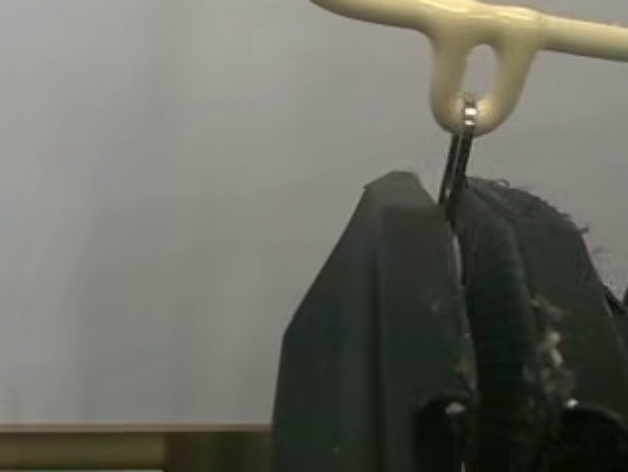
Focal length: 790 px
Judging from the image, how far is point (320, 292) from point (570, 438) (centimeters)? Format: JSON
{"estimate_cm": 2.7}
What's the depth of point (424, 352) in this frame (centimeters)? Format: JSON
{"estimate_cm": 6.8}
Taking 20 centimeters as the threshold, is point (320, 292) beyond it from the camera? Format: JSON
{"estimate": false}
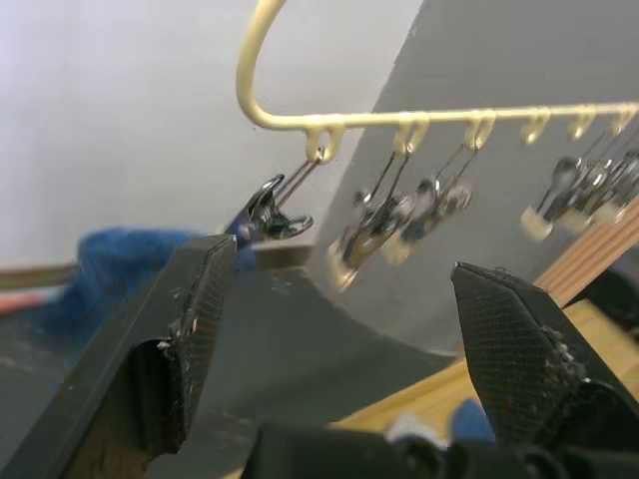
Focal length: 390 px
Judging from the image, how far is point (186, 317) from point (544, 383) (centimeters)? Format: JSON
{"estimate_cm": 6.1}
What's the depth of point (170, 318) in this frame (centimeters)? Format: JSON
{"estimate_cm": 6.5}
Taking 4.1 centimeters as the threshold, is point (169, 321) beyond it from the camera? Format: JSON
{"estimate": true}
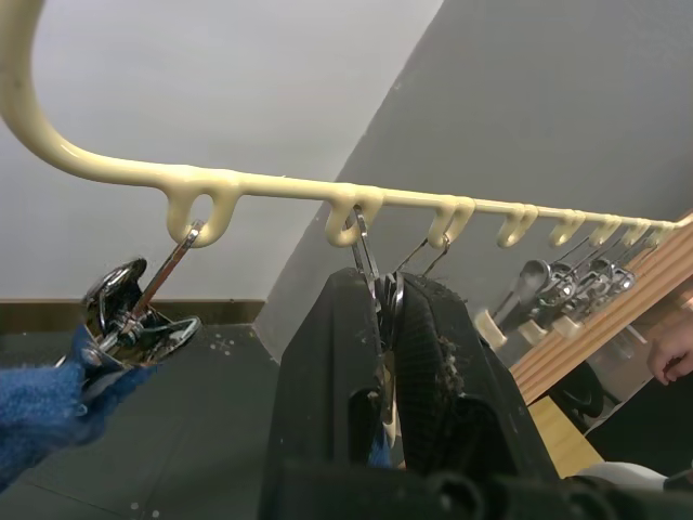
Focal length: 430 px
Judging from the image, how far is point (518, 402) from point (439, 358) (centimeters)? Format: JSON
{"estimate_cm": 1.4}
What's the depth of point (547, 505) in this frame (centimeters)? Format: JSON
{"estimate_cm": 5.0}
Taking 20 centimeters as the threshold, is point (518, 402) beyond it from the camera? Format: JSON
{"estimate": false}
